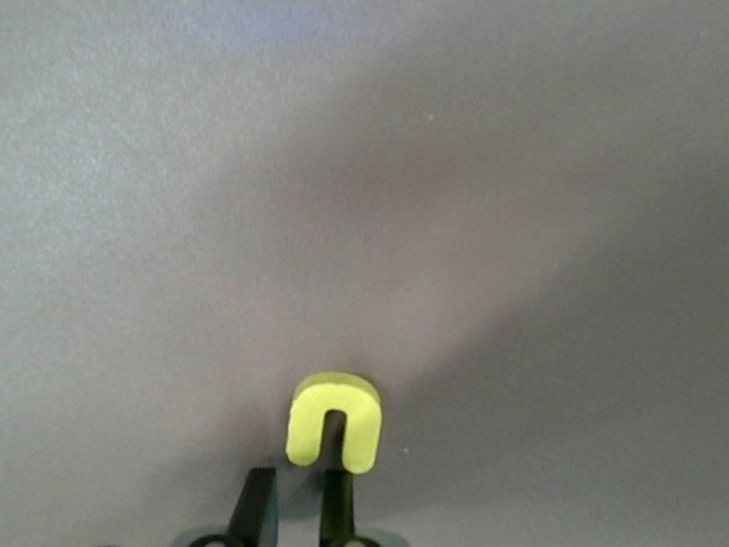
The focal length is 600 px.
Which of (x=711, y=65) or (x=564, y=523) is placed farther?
(x=564, y=523)

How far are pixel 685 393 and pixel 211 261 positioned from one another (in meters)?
0.127

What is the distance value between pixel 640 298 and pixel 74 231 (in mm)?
143

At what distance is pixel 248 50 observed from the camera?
13.8 cm

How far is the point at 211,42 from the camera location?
0.138 meters

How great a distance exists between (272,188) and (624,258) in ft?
0.290

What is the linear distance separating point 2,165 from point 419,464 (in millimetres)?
132

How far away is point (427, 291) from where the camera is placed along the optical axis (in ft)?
0.495

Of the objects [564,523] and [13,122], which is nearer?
[13,122]

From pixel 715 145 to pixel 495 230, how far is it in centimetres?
5.5

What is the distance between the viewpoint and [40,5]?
5.33 inches

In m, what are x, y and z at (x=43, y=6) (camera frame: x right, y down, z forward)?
(-0.074, -0.062, 0.136)

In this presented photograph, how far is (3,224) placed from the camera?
0.146 m

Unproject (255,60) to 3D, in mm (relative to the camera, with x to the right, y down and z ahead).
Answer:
(-25, -49, 139)

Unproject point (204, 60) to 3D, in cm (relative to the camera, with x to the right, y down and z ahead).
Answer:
(-3.7, -4.9, 13.9)

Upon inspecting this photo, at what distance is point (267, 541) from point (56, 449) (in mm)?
67

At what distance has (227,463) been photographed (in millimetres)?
161

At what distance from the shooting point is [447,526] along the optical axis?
16.6cm

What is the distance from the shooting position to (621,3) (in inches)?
5.38

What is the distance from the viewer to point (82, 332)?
153 mm
